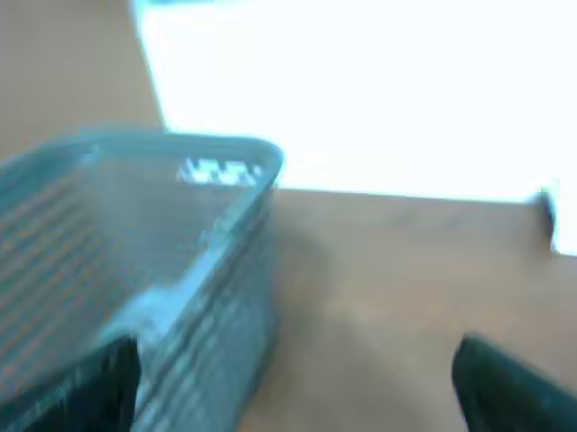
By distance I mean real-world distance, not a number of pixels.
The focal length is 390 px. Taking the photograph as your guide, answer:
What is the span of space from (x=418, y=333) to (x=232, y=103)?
0.48m

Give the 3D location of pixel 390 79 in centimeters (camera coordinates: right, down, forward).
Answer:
(15.5, -20.8, 59.3)

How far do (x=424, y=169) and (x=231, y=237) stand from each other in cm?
50.1

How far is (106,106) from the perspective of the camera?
689mm

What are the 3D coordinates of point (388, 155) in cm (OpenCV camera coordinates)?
(17.3, -10.5, 67.2)

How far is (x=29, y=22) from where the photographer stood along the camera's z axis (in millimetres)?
560

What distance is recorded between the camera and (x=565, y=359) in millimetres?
438

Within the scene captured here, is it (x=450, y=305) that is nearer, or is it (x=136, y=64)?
(x=450, y=305)

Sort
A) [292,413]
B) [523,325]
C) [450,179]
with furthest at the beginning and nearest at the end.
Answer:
[450,179], [523,325], [292,413]

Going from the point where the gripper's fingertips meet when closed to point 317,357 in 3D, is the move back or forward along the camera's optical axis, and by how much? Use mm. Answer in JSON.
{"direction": "forward", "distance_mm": 384}

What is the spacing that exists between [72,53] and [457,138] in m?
0.63

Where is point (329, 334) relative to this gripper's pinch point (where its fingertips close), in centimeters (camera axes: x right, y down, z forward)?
(5.3, 11.8, 40.6)

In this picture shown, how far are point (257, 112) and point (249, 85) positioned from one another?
48mm

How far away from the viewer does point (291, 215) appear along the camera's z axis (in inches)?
27.53

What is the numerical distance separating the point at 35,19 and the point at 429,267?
675 mm

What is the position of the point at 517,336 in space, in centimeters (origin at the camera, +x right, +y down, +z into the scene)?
(27.6, 14.6, 46.3)

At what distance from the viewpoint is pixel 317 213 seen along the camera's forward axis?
697 millimetres

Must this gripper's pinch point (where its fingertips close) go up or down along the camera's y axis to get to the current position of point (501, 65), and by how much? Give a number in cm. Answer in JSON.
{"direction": "up", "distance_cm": 24.4}

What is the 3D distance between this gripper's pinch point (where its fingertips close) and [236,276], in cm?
19.5

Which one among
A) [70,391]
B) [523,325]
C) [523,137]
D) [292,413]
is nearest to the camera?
[70,391]

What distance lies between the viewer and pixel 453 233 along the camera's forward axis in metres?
0.61

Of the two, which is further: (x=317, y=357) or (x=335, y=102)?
(x=335, y=102)

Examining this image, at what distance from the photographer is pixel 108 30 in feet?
2.12

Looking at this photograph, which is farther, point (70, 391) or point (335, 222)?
point (335, 222)

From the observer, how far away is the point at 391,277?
0.56 meters

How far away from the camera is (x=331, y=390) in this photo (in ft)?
1.47

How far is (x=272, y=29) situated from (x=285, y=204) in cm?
29.7
